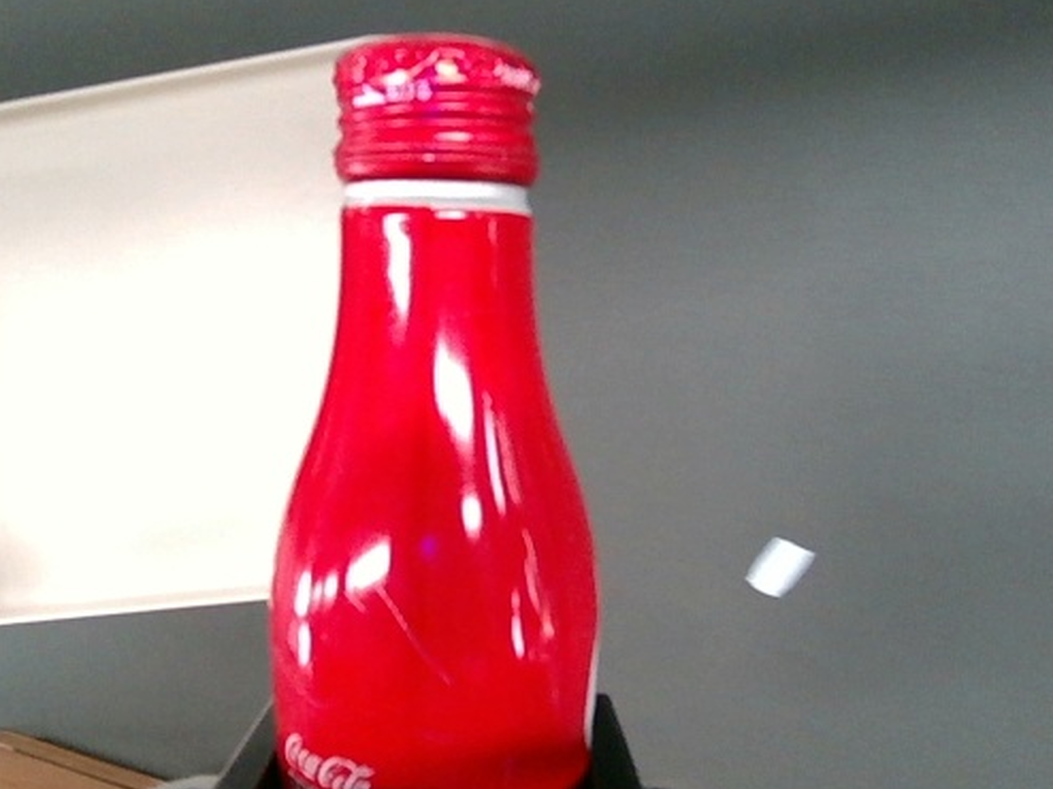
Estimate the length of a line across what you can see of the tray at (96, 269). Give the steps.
Actual size ≈ 26.3 cm
Edges: (68, 93), (159, 605)
Size in the image = √((159 - 68)² + (605 - 93)²) = 520 px
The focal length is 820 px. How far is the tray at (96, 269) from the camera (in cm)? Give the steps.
Depth = focal length · actual size / size in the image = 820 · 26.3 / 520 = 41.5 cm
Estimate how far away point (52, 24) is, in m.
0.391
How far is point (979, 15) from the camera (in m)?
0.355
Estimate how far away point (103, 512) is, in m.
0.436
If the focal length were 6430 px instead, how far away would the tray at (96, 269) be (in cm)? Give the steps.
Depth = focal length · actual size / size in the image = 6430 · 26.3 / 520 = 325.2 cm
